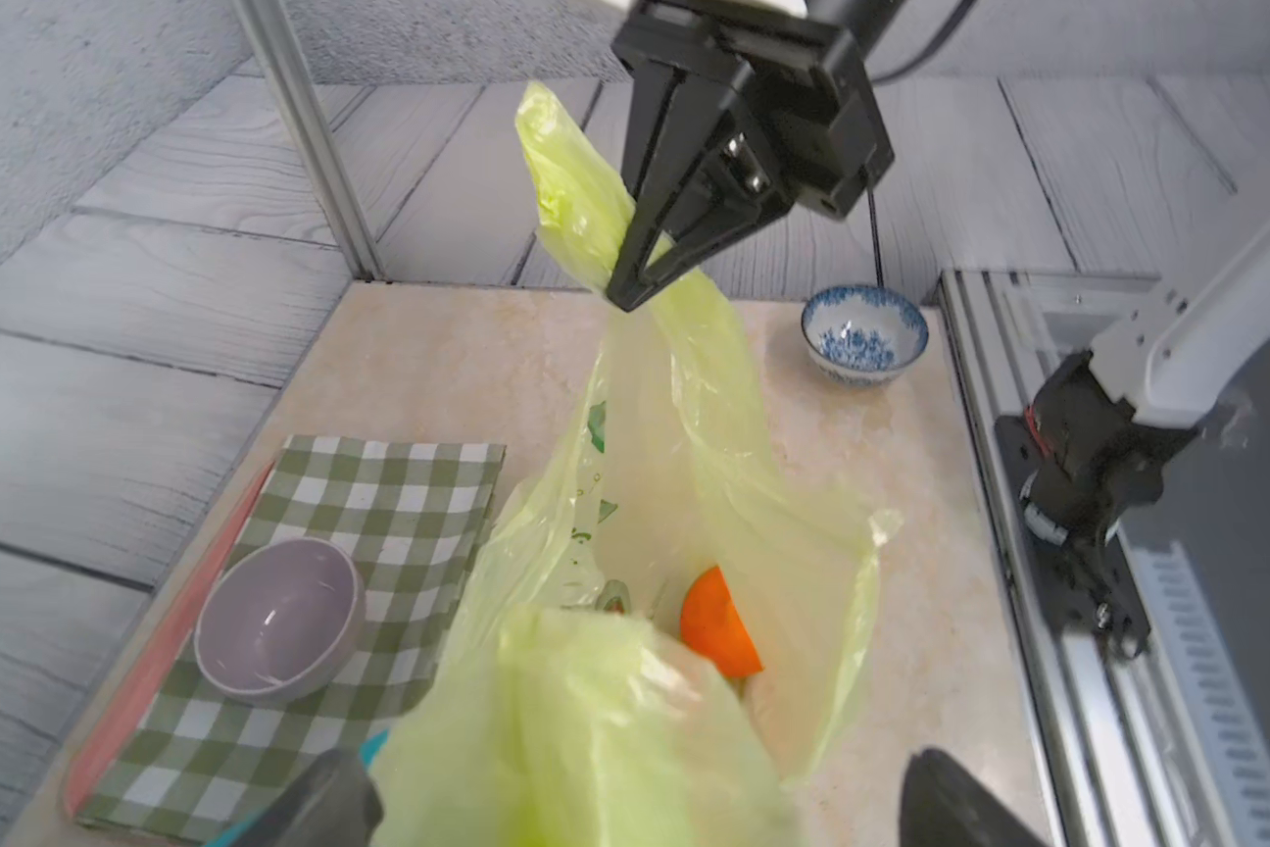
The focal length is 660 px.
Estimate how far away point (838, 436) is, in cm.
61.5
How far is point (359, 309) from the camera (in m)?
0.783
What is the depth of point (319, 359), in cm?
73.2
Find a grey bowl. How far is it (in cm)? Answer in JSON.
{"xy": [280, 618], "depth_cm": 50.8}
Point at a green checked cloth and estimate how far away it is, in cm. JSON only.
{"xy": [209, 761], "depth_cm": 45.7}
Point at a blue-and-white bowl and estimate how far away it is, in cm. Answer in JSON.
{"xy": [861, 323], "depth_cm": 67.2}
